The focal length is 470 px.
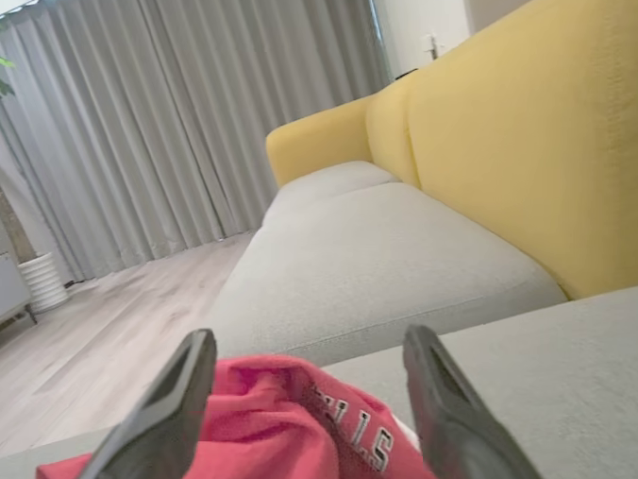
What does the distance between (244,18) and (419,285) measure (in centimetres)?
334.1

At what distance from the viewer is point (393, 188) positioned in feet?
4.86

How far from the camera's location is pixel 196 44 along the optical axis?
353.1cm

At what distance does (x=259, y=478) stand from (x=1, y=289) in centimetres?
302.5

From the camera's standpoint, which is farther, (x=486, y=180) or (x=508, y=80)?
(x=486, y=180)

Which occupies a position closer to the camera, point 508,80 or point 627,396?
point 627,396

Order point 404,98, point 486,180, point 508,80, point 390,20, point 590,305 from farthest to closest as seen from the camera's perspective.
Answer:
point 390,20 > point 404,98 > point 486,180 > point 508,80 > point 590,305

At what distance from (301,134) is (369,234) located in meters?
2.01

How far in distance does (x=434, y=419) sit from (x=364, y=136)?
276.5 cm

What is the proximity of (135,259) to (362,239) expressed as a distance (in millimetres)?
3325

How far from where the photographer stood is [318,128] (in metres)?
2.82

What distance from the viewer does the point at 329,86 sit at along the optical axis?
11.754ft

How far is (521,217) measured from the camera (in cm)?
75.4

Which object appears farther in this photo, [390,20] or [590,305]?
[390,20]

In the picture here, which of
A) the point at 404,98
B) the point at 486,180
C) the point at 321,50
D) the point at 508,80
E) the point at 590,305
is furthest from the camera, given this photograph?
the point at 321,50

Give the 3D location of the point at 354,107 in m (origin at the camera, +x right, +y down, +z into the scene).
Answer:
(0.201, -0.751, 2.820)

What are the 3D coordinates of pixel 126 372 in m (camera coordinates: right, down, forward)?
(-0.693, 0.477, 1.605)

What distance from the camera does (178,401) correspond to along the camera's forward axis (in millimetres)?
83

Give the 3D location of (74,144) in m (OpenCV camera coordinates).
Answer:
(-1.891, -0.732, 3.644)

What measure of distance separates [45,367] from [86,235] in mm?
2071

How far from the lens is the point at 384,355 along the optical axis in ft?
1.47

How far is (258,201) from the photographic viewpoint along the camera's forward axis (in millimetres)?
3739

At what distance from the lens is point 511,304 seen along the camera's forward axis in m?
0.61
